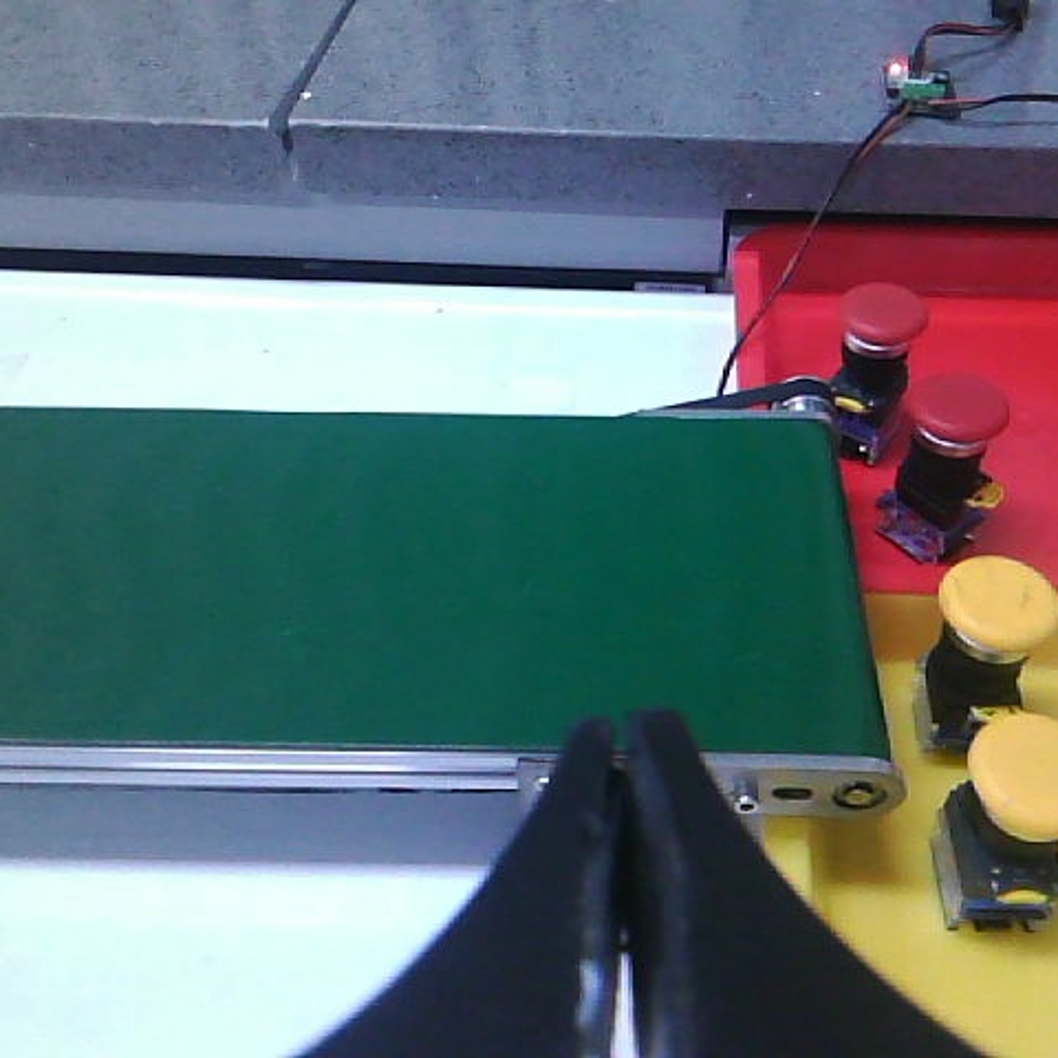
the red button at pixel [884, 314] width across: 3.4 cm
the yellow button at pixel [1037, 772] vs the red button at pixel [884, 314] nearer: The yellow button
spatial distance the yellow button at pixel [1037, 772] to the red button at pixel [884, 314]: 21.6 cm
